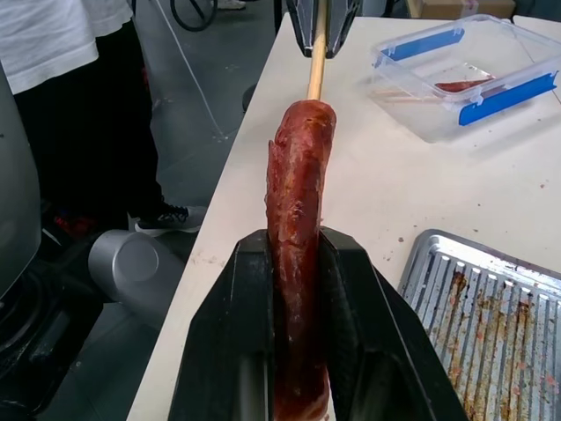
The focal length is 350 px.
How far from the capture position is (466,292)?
269 millimetres

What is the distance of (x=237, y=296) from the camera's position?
0.064 metres

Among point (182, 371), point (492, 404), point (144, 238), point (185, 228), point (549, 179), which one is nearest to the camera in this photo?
point (182, 371)

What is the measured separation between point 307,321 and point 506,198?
339mm

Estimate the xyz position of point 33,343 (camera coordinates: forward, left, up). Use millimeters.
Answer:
(313, 226, -121)

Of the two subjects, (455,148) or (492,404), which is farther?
(455,148)

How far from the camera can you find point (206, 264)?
0.291 meters

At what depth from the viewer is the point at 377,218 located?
0.319m

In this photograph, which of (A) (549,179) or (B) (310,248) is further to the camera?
(A) (549,179)

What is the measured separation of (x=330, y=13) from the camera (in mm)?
146

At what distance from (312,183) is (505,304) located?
25.0cm

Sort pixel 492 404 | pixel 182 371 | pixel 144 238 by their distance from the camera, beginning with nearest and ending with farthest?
pixel 182 371
pixel 492 404
pixel 144 238

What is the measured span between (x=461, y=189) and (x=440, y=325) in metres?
0.152

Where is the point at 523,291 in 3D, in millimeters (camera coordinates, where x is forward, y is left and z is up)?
(268, -187, -63)

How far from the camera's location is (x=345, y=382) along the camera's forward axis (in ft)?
0.205

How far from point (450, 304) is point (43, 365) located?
358mm

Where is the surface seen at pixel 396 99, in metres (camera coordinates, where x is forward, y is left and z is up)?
(0.441, -0.147, 0.140)

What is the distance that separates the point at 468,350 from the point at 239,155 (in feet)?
0.884

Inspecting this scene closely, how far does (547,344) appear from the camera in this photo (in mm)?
243

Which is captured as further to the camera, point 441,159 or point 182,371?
point 441,159

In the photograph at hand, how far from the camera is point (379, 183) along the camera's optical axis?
34.9cm

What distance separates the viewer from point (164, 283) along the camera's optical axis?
17.34 inches

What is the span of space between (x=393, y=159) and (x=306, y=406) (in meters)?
0.331
